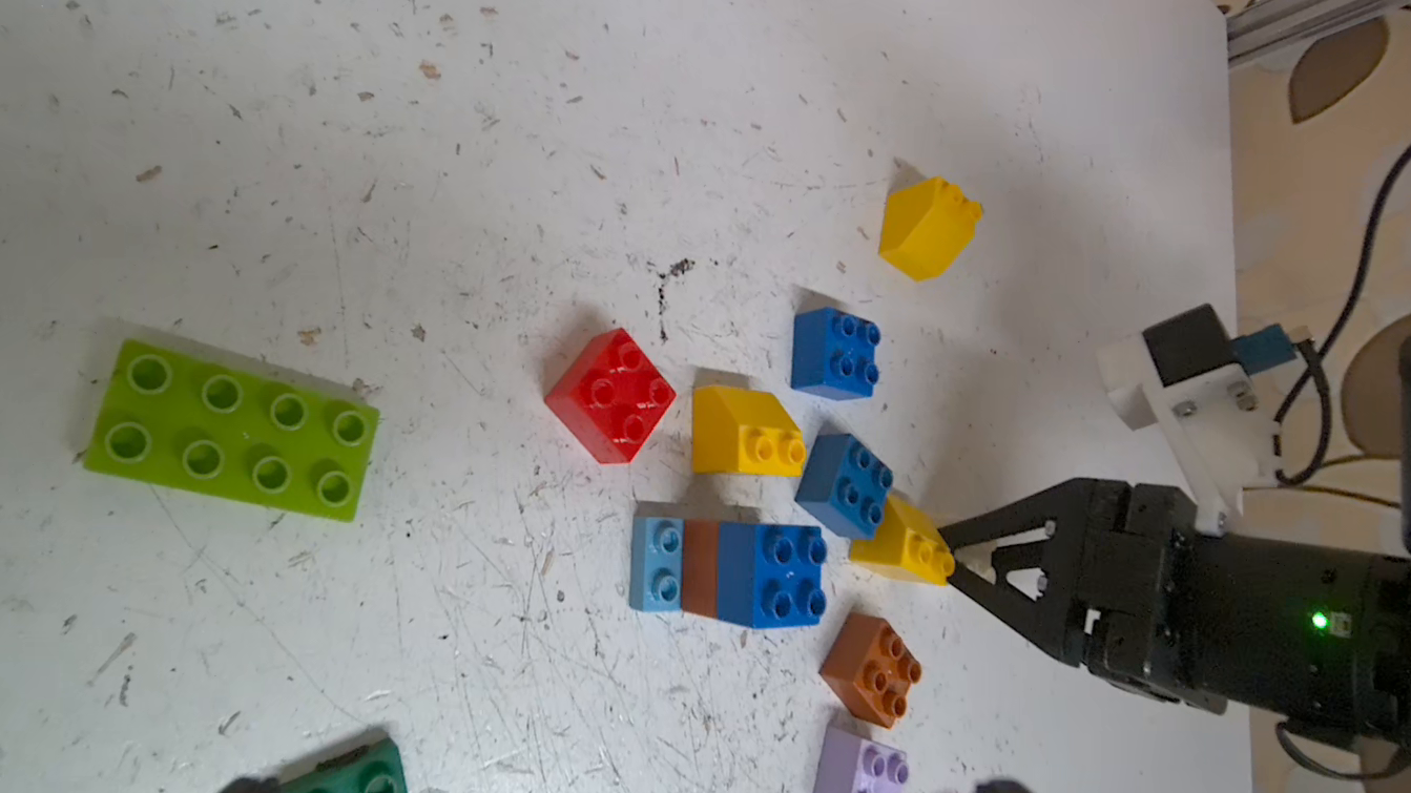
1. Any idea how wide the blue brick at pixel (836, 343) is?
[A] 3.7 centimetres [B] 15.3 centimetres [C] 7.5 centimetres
A
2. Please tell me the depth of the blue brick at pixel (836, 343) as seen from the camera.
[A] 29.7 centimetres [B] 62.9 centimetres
A
